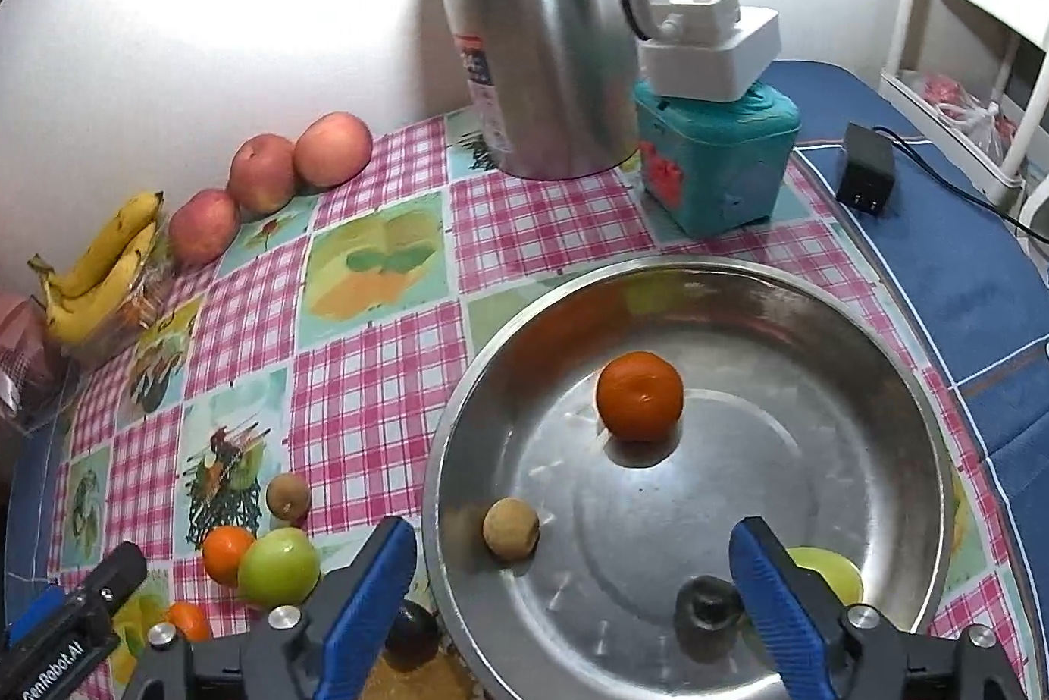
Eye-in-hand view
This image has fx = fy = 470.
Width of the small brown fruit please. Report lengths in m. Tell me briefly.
0.025 meters or so.
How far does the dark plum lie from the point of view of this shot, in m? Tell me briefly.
About 0.178 meters from the camera.
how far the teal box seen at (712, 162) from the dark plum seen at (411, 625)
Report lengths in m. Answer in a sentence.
It's about 0.267 meters.
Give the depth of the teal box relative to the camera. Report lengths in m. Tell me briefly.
0.213 meters from the camera.
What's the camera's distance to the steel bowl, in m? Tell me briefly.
Maybe 0.182 meters.
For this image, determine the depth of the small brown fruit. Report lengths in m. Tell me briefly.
Maybe 0.189 meters.
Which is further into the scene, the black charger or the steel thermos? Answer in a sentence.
The black charger is further away.
